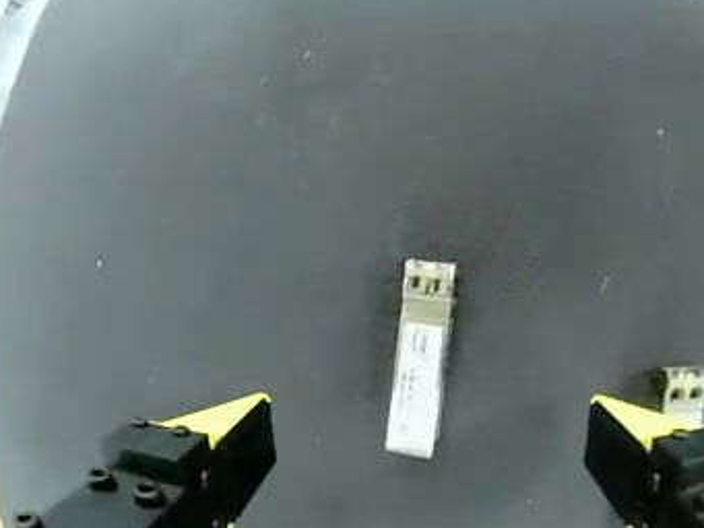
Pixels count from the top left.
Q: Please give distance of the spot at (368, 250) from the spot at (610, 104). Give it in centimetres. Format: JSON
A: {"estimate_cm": 9.2}
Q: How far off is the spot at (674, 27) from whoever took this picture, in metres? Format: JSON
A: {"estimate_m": 0.105}
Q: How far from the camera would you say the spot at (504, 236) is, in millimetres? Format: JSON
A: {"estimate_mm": 122}
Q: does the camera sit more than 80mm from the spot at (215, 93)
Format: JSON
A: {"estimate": true}
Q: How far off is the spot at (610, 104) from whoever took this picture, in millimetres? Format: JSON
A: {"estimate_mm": 113}
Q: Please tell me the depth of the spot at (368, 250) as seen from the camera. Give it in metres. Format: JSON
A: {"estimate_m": 0.136}
